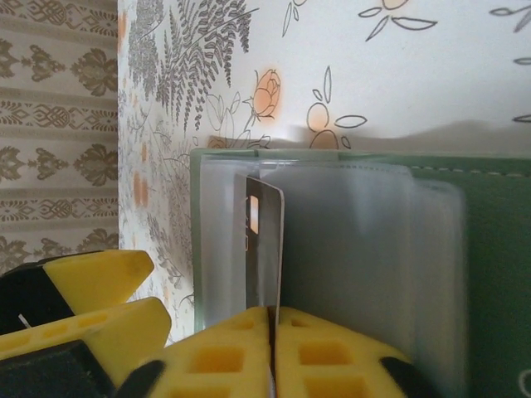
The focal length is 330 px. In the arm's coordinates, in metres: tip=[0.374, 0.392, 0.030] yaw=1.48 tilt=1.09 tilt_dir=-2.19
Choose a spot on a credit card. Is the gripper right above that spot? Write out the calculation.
Credit card: at (265, 249)
Where the gripper would land: (313, 312)
Gap right in the picture ≈ -0.012 m
Gap up in the picture ≈ 0.019 m
Picture right, in the arm's axes = (cos(yaw), sin(yaw)) = (cos(1.48), sin(1.48)) = (0.091, 0.996)
Picture up, in the arm's axes = (-sin(yaw), cos(yaw)) = (-0.996, 0.091)
Move = gap right × picture right + gap up × picture up = -0.012 × (0.091, 0.996) + 0.019 × (-0.996, 0.091) = (-0.020, -0.010) m
New position = tip + move = (0.374, 0.392) + (-0.020, -0.010) = (0.354, 0.382) m
Length of the move = √((-0.020)² + (-0.010)²) = 0.022 m
Lined up (within 0.02 m)? 0.022 ≥ 0.02, so no
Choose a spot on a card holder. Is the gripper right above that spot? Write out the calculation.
Card holder: at (498, 274)
Where the gripper would land: (313, 312)
Gap right in the picture ≈ 0.053 m
Gap up in the picture ≈ 0.021 m
Picture right, in the arm's axes = (cos(yaw), sin(yaw)) = (cos(1.48), sin(1.48)) = (0.091, 0.996)
Picture up, in the arm's axes = (-sin(yaw), cos(yaw)) = (-0.996, 0.091)
Move = gap right × picture right + gap up × picture up = 0.053 × (0.091, 0.996) + 0.021 × (-0.996, 0.091) = (-0.016, 0.055) m
New position = tip + move = (0.374, 0.392) + (-0.016, 0.055) = (0.358, 0.447) m
Length of the move = √((-0.016)² + 0.055²) = 0.057 m
Lined up (within 0.02 m)? 0.057 ≥ 0.02, so no
